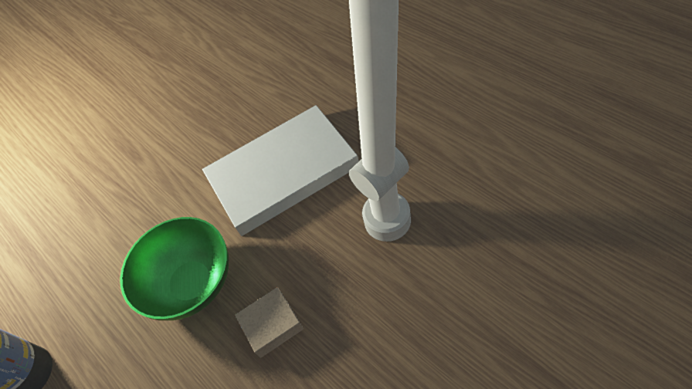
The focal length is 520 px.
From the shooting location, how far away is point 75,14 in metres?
1.189

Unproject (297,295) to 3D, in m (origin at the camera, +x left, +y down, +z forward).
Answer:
(0.069, 0.144, 0.739)

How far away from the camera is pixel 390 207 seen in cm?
70.9

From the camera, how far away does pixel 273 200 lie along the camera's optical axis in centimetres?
79.6

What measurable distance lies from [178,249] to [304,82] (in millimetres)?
382

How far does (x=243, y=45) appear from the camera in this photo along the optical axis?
104.4 cm

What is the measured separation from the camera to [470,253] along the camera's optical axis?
73.3cm

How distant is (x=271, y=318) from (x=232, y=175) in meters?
0.253

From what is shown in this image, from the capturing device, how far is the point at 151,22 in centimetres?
112.9

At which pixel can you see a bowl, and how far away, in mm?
(174, 269), 787 mm

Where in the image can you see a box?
(279, 169)

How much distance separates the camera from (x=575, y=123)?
82.3cm

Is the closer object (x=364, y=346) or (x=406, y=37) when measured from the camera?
(x=364, y=346)

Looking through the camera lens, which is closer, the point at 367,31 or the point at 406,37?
the point at 367,31

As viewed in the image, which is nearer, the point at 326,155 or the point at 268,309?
the point at 268,309

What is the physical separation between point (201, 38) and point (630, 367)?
94.5 cm

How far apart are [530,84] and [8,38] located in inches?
44.54

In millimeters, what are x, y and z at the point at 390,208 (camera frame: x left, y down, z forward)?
(-61, 20, 712)

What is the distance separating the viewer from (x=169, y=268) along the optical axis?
2.585 ft
